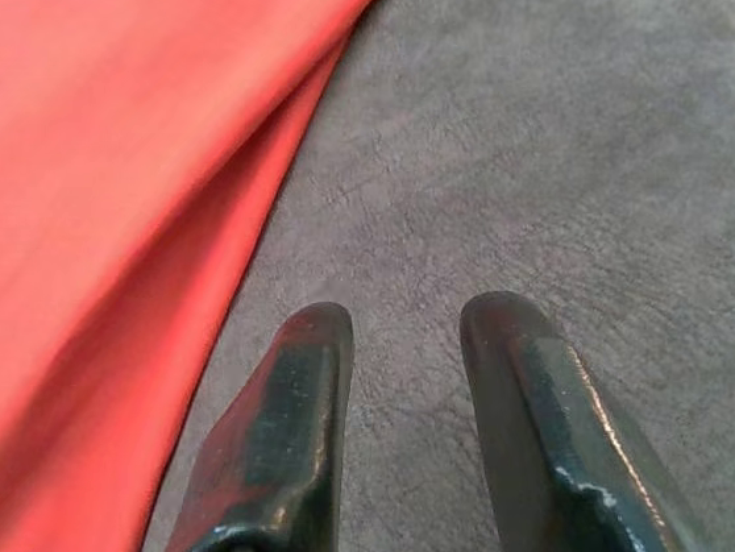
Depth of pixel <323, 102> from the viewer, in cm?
23.0
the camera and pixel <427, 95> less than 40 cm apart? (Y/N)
Y
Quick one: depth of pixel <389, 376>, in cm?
15.0
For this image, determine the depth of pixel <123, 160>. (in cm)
20.3
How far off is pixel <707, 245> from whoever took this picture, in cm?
14.9
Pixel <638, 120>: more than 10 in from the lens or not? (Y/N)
N
